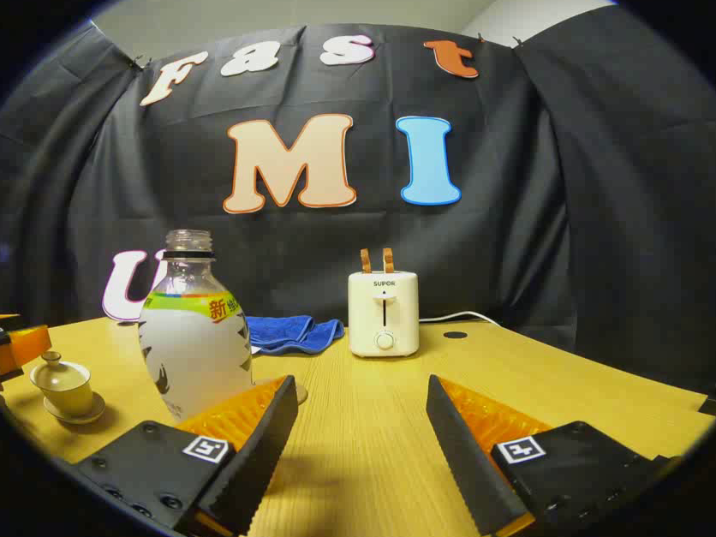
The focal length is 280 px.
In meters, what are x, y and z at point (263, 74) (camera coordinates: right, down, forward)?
(-0.350, -0.782, 0.706)

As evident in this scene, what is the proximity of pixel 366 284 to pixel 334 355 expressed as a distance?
0.583 ft

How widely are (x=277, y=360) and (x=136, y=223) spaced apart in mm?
835

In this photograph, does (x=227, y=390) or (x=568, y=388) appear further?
(x=568, y=388)

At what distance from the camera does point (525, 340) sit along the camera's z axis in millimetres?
521

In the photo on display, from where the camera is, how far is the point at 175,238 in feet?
0.42

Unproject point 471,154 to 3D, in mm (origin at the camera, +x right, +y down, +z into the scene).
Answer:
(353, -403, 736)

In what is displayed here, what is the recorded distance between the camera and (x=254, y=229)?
0.76m

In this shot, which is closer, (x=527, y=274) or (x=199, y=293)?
(x=199, y=293)

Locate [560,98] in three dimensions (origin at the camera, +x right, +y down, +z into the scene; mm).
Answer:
(719, -689, 587)

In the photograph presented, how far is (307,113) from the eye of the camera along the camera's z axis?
710 mm

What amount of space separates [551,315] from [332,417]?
83.6 centimetres

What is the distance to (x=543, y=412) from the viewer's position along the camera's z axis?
230 millimetres

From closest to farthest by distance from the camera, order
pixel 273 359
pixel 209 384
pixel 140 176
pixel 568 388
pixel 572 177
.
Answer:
pixel 209 384, pixel 568 388, pixel 273 359, pixel 572 177, pixel 140 176

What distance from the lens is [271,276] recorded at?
782mm

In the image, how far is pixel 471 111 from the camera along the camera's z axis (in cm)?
72.1

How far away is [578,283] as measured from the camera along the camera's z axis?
0.70 meters

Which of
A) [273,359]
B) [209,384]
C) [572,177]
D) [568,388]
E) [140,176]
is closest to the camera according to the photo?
[209,384]

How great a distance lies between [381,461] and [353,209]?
0.68 m

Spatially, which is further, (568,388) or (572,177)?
(572,177)

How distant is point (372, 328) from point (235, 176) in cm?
61.6

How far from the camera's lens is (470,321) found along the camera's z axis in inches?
29.83

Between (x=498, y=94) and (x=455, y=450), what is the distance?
1106 mm
